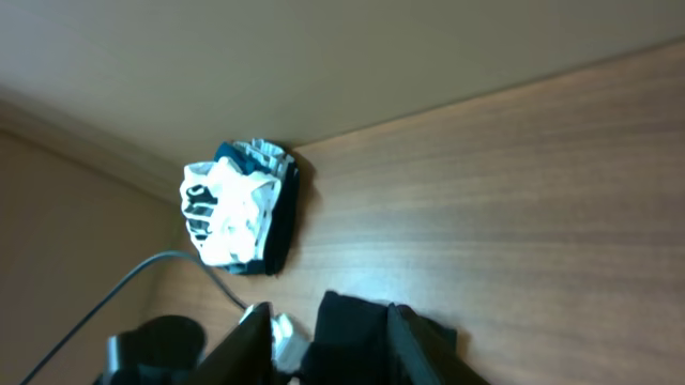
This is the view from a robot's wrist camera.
| pixel x=668, y=339 camera distance | 301 mm |
| front-most of pixel x=622, y=217, pixel x=179, y=190 | Pixel x=622, y=217 |
| depth to pixel x=654, y=92 | 383 mm |
